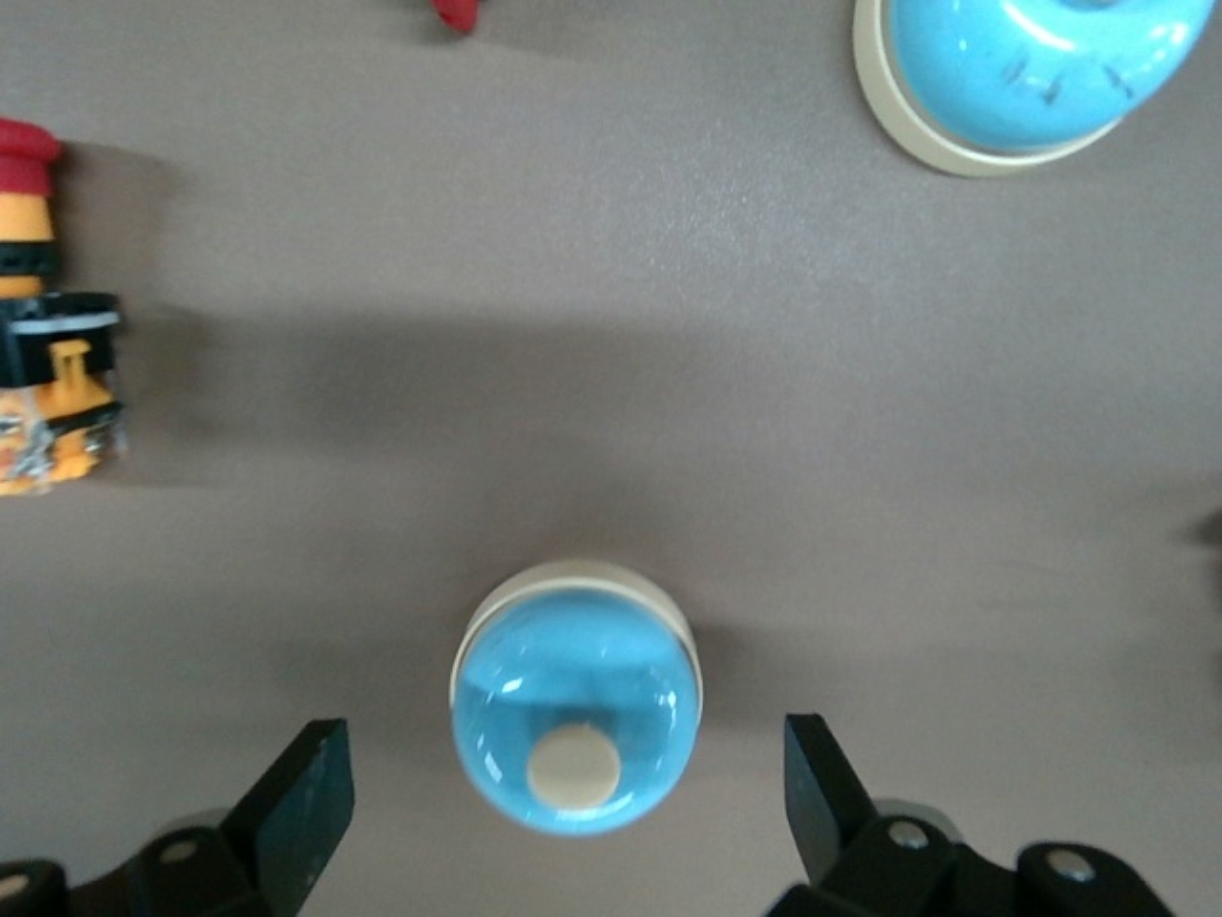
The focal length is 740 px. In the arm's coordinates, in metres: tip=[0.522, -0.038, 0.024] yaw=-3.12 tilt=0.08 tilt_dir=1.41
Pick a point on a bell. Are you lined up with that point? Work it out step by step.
Bell: pixel (575, 694)
Spot straight below the gripper: (566, 730)
Offset right in the image ≈ 0.002 m
Offset up in the image ≈ 0.010 m
Image right, in the arm's axes = (cos(yaw), sin(yaw)) = (cos(-3.12), sin(-3.12)) = (-1.000, -0.022)
Image up, in the arm's axes = (-sin(yaw), cos(yaw)) = (0.022, -1.000)
Move = offset right × image right + offset up × image up = 0.002 × (-1.000, -0.022) + 0.010 × (0.022, -1.000) = (-0.002, -0.010) m
Target = tip + move = (0.522, -0.038) + (-0.002, -0.010) = (0.520, -0.048) m
Distance to move = √((-0.002)² + (-0.010)²) = 0.010 m
Lined up (within 0.02 m)? 0.010 < 0.02, so yes
